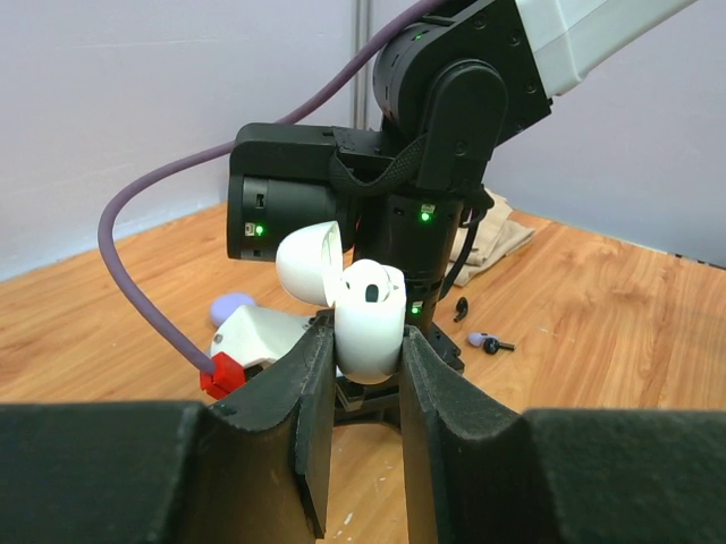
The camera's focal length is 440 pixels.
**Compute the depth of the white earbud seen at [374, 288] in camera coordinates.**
The depth is 123 mm.

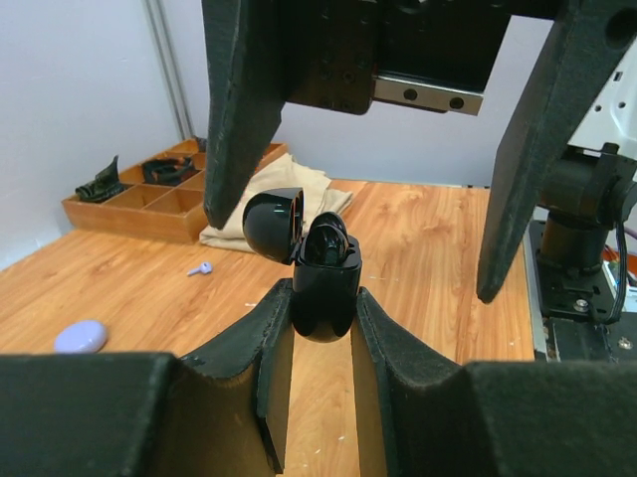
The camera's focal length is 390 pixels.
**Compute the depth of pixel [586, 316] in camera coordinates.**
The depth is 386 mm.

